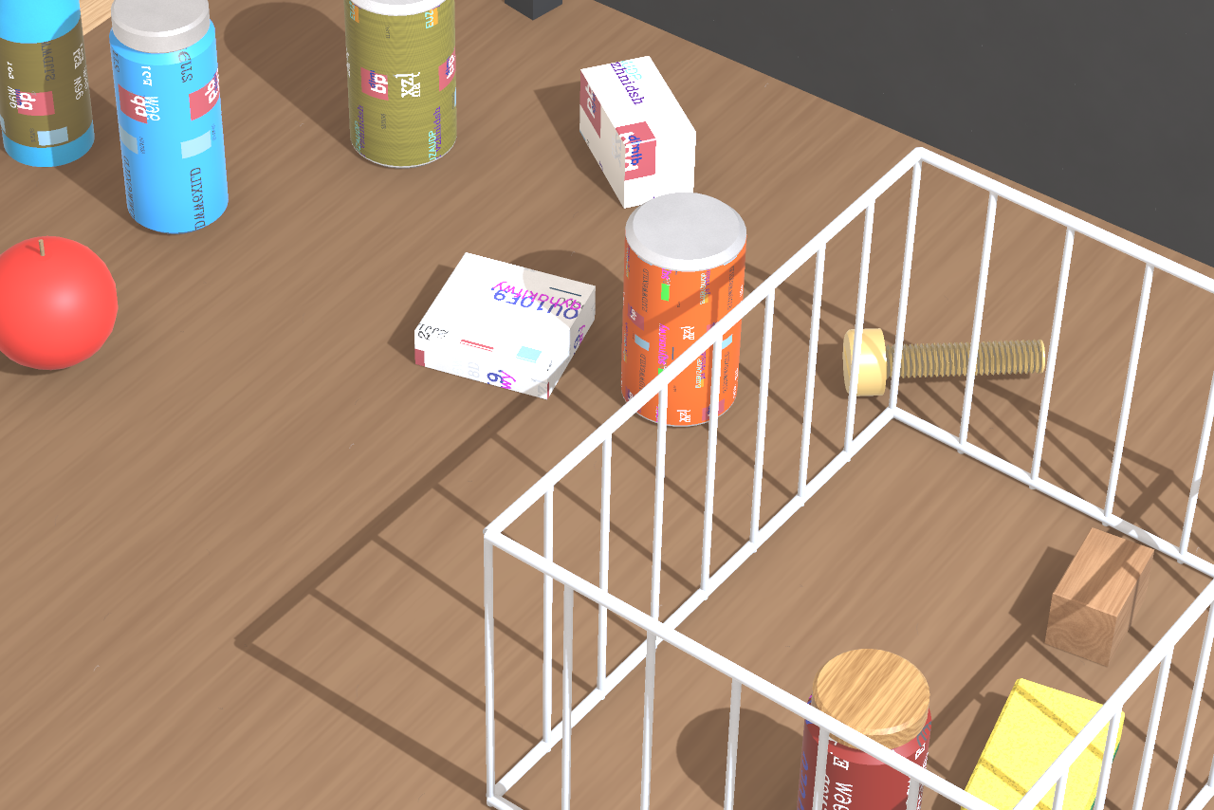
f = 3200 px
Point <105, 254> has a depth from the camera of one hundred ninety centimetres.
The depth of the box near <505, 325> is one hundred eighty-two centimetres.
Measured point to point, the jar near <169, 113> and the box near <505, 325> are twenty-three centimetres apart.
